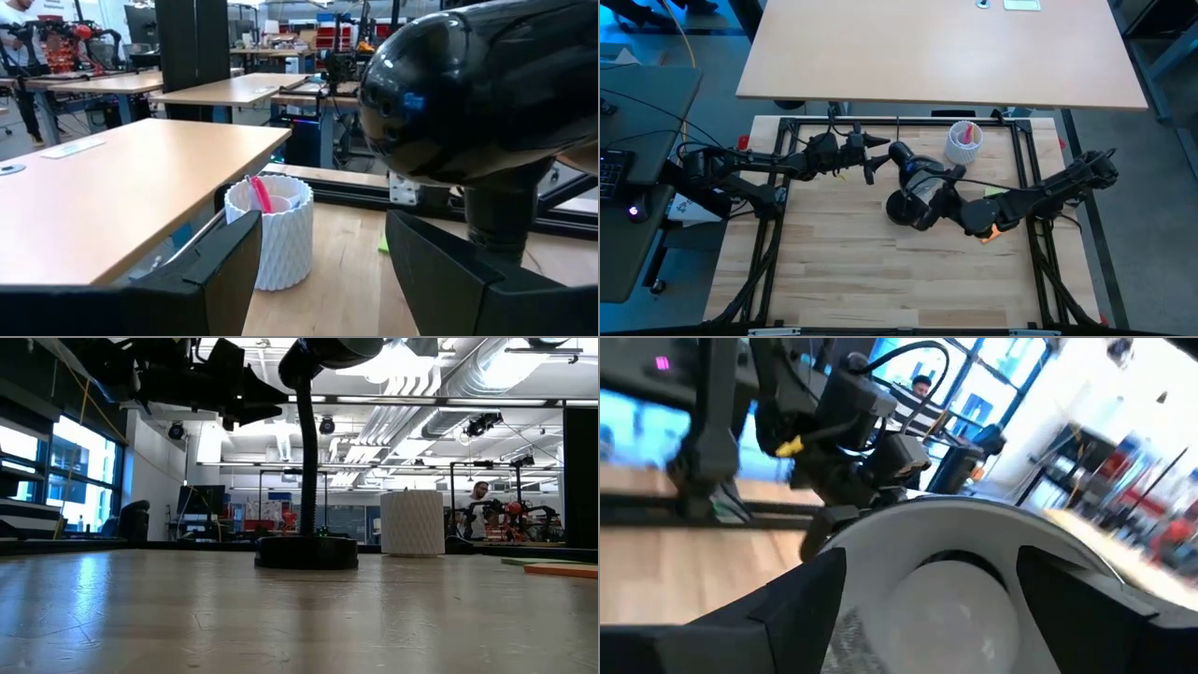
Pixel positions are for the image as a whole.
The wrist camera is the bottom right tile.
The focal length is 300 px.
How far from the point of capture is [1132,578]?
163.1 cm

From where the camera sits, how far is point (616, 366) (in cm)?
62.9

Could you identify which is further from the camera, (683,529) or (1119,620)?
(683,529)

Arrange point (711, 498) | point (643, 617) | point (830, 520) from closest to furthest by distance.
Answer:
point (830, 520) → point (643, 617) → point (711, 498)

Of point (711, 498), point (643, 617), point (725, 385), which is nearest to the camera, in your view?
point (643, 617)

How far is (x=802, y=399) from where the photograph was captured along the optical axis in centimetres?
35.9

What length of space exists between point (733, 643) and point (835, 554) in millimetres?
50

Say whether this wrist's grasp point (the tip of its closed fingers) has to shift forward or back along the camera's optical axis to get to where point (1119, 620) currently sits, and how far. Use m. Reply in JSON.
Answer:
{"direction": "back", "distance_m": 0.048}

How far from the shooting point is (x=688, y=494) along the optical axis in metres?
0.495

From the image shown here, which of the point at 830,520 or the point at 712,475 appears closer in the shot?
the point at 830,520

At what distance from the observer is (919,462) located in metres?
0.284

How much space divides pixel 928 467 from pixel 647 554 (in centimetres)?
43.9

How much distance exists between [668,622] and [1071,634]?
46.8 cm

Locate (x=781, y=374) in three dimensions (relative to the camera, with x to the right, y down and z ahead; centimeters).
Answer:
(-14.4, -15.4, 35.0)

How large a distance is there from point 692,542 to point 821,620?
1.726 ft

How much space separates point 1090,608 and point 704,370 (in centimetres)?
52.9

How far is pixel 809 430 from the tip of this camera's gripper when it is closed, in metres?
0.252

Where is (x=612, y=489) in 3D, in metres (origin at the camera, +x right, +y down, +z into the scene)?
(-0.490, -0.029, 0.501)

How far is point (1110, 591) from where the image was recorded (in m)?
0.068

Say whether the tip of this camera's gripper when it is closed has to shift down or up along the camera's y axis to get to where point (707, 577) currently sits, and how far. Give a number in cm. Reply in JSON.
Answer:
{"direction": "down", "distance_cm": 8.9}

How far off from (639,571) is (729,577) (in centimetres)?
11.0

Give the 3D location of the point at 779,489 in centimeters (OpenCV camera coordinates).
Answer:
(-30.8, -4.3, 74.3)

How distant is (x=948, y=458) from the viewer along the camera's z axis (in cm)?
150.0

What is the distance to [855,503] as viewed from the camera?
0.286 metres

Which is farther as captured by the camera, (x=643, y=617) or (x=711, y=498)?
(x=711, y=498)

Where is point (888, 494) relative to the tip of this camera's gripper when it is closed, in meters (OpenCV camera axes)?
(-0.027, -0.030, 0.191)

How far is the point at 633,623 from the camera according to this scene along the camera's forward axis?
0.358 meters
